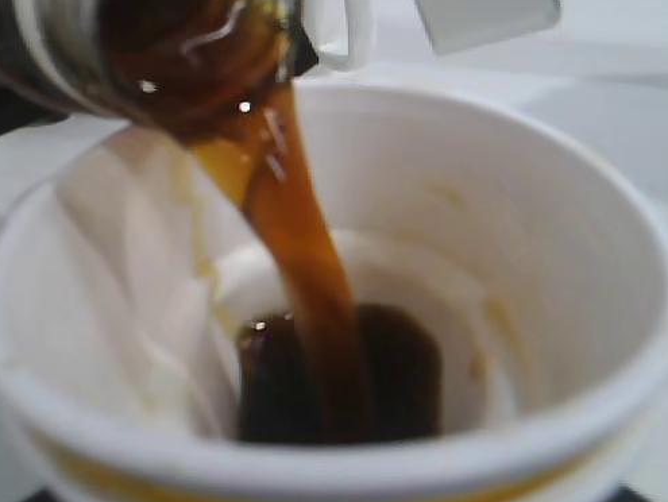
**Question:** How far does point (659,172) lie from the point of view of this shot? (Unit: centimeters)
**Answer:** Roughly 26.0 cm

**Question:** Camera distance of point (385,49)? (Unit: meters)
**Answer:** Roughly 0.368 m

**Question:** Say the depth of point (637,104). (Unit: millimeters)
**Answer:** Roughly 302 mm

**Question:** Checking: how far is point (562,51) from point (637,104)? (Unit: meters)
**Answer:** Roughly 0.064 m

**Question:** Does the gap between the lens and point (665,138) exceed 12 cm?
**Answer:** Yes

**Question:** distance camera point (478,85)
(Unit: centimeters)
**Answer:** Roughly 32.9 cm

